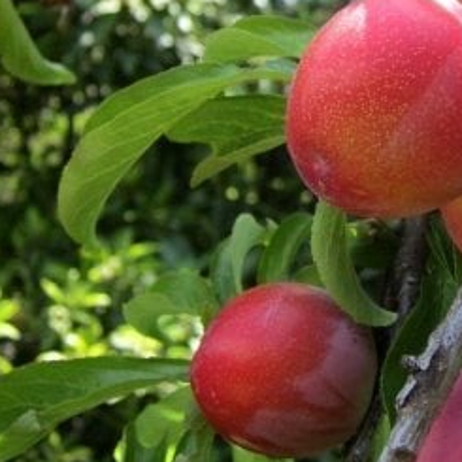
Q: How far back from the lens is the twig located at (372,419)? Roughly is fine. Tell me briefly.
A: It's roughly 41 cm from the lens.
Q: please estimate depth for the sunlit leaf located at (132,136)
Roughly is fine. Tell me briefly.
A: Estimated at 40 cm.
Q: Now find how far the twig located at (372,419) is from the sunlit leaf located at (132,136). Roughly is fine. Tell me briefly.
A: Just about 8 cm.
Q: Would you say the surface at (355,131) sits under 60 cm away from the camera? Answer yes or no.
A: Yes
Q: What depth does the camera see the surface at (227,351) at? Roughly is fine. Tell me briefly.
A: About 42 cm.
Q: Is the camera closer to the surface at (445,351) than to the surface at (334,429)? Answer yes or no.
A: Yes
